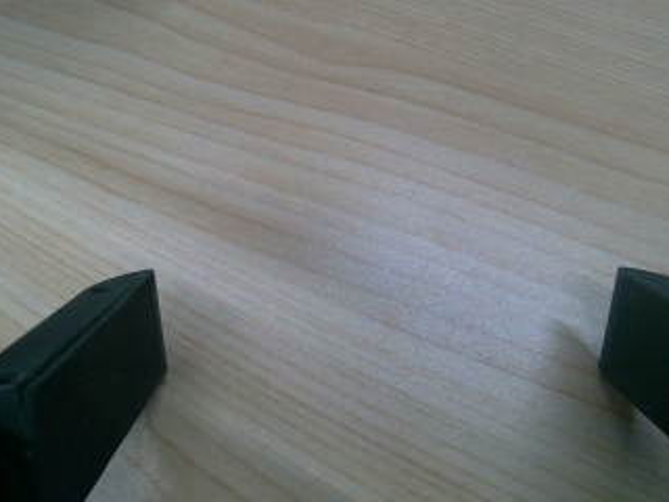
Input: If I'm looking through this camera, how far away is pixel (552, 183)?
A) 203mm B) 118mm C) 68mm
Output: B)
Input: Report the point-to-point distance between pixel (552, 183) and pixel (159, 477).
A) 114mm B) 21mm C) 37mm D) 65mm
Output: A)
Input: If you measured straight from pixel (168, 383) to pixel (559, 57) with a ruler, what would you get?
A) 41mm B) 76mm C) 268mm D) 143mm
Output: D)
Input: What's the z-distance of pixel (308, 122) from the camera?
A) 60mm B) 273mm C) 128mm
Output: C)
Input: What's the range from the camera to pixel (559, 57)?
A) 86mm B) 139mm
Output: B)
